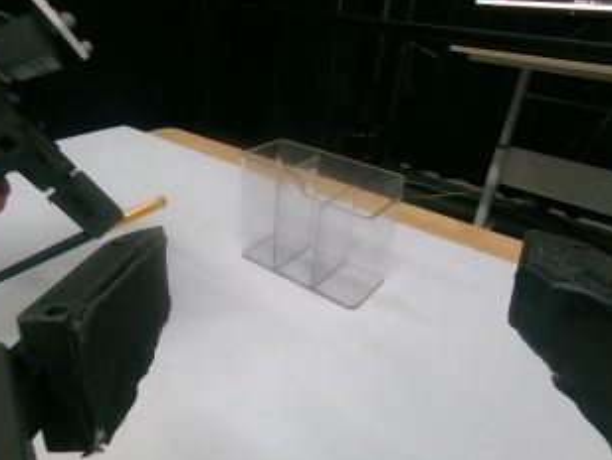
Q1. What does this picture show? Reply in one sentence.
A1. A clear plastic organiser with three compartments stands on a white-covered table, with dark gripper fingers at the edges and another dark mechanical part holding a thin stick at the left.

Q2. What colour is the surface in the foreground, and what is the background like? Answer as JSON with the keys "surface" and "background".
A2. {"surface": "white", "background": "dark"}

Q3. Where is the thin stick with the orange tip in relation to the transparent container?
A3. It is to the left of the transparent container.

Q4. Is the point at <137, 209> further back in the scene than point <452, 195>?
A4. no

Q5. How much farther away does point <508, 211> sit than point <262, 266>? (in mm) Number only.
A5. 1575

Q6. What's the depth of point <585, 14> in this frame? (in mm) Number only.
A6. 1322

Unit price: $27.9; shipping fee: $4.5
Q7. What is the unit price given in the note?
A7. $27.9

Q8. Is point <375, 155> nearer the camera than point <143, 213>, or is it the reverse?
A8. point <143, 213>

